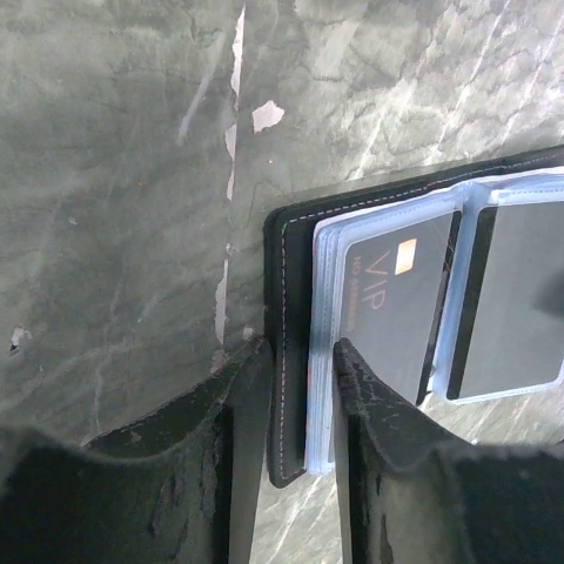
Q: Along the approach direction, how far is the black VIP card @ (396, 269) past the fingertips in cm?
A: 2.4 cm
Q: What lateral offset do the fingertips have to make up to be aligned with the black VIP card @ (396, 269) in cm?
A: right by 3.0 cm
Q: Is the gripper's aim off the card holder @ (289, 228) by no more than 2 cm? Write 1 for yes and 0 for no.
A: 0
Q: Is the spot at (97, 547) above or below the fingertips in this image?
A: below
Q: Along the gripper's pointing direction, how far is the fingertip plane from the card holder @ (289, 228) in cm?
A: 1.6 cm
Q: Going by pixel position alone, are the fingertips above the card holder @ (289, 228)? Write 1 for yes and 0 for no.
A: 0
